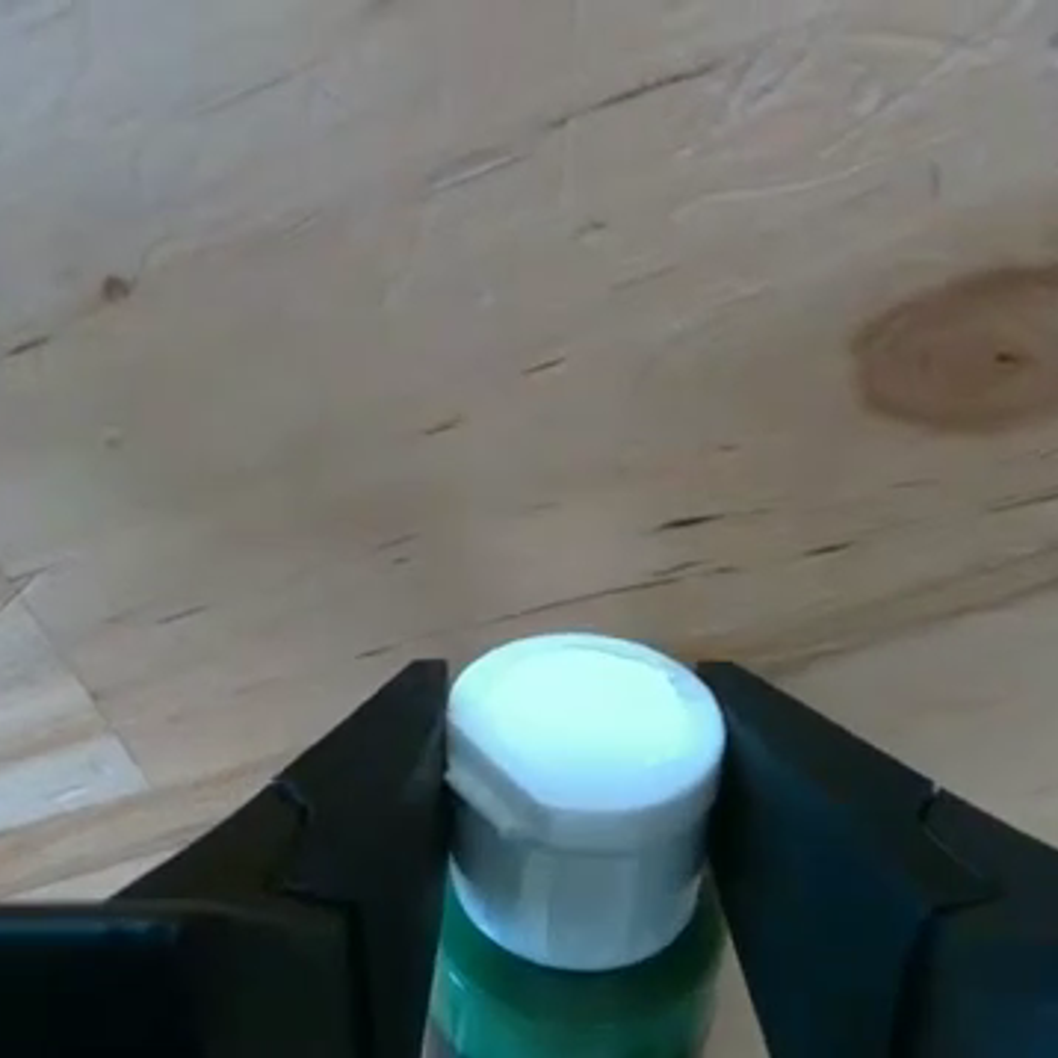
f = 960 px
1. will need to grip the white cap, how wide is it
2.2 centimetres
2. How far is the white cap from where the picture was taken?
9.0 centimetres
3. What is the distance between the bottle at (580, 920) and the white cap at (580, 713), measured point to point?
1.9 centimetres
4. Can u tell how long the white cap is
3.1 centimetres
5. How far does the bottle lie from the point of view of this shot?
8.7 centimetres
